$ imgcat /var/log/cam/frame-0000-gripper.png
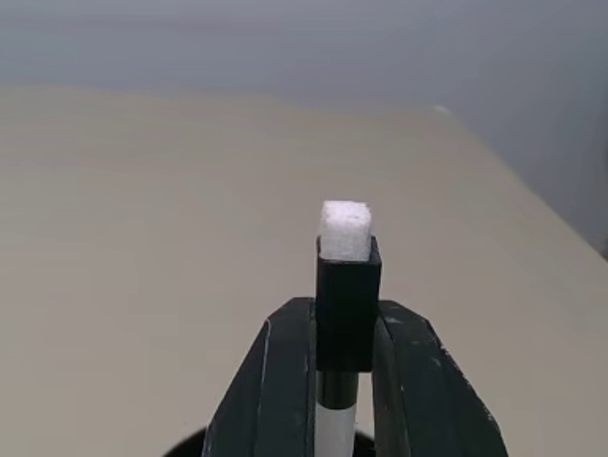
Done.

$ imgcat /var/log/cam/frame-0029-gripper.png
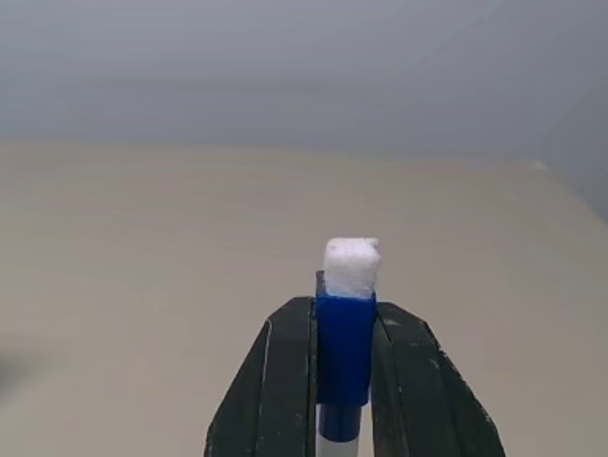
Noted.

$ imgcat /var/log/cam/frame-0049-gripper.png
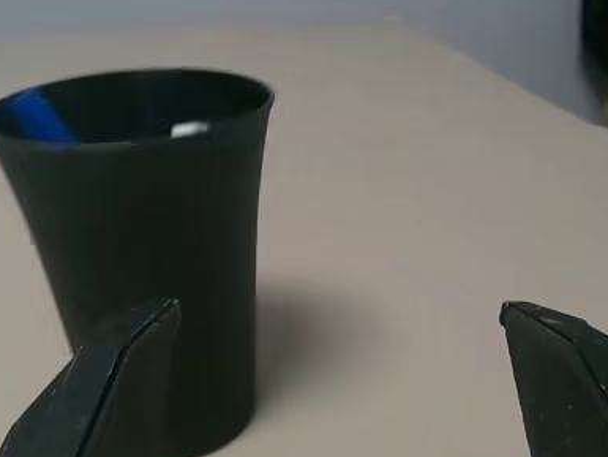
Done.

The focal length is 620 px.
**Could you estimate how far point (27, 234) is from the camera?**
361mm

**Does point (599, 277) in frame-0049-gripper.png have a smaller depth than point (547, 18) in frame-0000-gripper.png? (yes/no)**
yes

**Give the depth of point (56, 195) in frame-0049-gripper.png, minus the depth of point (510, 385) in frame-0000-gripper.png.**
-259mm

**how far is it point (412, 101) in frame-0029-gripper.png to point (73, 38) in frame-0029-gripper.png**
706mm

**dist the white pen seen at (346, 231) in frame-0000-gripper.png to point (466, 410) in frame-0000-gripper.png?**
41mm

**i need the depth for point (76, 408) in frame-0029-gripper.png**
396mm

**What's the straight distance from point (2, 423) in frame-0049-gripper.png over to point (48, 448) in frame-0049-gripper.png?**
172mm

